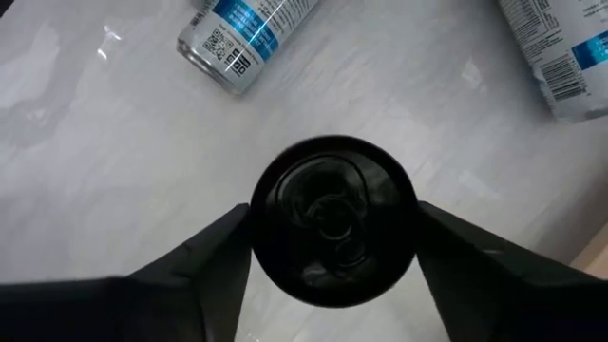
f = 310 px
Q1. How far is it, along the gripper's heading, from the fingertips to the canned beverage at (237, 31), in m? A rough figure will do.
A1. Approx. 0.12 m

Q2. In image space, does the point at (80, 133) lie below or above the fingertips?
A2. Above

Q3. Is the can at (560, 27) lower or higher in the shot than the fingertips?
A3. Higher

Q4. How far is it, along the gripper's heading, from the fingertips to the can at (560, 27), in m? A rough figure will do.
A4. Approx. 0.13 m

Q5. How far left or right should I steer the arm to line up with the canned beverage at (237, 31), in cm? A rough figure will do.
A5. Left: 5 cm

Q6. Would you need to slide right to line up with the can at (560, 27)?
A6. Yes

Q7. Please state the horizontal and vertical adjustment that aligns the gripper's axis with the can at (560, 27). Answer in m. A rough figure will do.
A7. Right: 0.16 m, up: 0.07 m

